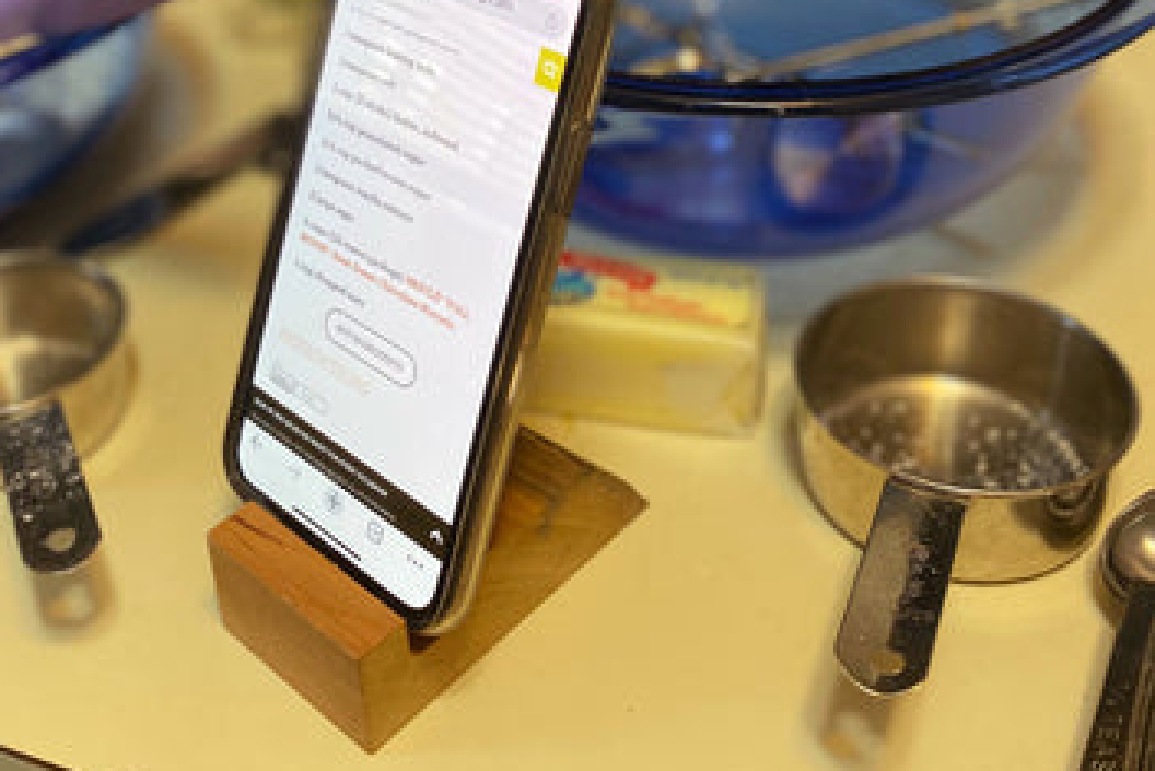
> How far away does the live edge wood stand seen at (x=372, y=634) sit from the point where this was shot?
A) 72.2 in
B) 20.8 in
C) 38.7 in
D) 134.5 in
B)
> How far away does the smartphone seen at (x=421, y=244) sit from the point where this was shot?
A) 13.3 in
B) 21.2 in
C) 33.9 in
B)
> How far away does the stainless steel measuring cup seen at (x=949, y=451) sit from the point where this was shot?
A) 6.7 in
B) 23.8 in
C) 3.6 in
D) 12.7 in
B)
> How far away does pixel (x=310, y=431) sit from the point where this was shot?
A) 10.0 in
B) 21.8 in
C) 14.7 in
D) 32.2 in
B)
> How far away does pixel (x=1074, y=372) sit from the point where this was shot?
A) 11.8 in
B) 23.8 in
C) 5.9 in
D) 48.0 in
B)
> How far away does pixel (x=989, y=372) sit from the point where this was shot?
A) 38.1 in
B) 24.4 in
B)
